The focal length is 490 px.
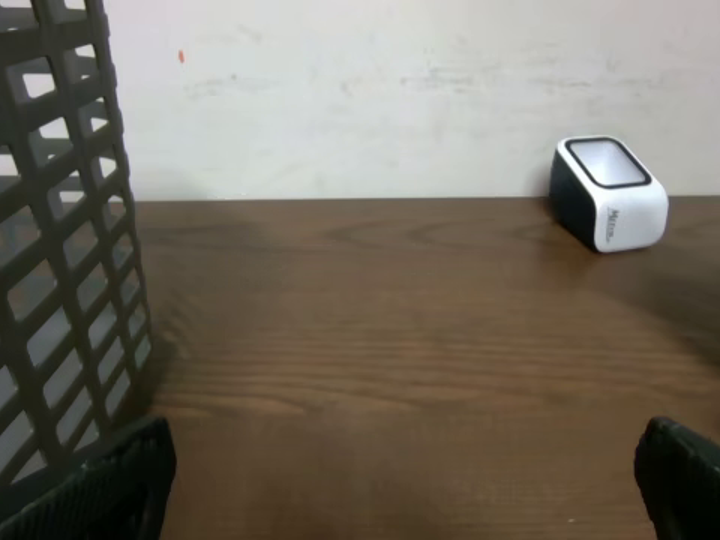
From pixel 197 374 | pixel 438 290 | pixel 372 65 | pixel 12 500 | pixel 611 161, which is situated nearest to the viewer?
pixel 12 500

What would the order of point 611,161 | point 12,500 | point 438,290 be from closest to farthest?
point 12,500, point 438,290, point 611,161

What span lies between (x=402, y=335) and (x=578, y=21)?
15.98 inches

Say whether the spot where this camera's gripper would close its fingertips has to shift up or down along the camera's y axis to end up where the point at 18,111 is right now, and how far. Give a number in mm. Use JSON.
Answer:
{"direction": "up", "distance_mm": 93}

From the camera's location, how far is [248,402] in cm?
33.8

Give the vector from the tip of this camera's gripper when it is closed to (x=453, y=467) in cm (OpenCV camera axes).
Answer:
(4.8, 8.3, 19.0)

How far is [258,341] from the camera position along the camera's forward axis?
1.291 feet

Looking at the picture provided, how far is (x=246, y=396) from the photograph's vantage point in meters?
0.343

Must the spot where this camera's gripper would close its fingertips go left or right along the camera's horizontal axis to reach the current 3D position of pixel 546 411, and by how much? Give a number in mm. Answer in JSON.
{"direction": "right", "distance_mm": 118}

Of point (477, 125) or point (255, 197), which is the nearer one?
point (477, 125)

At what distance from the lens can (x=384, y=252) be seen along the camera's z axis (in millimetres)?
507

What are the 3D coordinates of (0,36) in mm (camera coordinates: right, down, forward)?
(-122, -80, 177)

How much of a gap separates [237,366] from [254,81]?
34.4 cm

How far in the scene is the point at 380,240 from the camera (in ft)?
1.739

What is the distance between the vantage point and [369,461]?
0.293 m

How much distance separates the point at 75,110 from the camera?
227 millimetres

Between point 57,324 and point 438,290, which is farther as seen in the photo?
point 438,290

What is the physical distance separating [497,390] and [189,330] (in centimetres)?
24.8

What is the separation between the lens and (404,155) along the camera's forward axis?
1.973 ft

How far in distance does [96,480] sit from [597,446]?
0.293 meters

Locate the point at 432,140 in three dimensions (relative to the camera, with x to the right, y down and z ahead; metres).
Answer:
(0.090, -0.159, 0.591)

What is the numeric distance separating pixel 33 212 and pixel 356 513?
210 millimetres

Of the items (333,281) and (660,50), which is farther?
(660,50)

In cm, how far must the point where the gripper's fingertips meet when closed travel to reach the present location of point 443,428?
23.1

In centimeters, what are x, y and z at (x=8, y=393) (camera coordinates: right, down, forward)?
(-14.4, 5.1, 21.2)

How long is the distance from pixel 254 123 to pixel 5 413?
449 mm

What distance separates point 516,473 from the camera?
0.279 metres
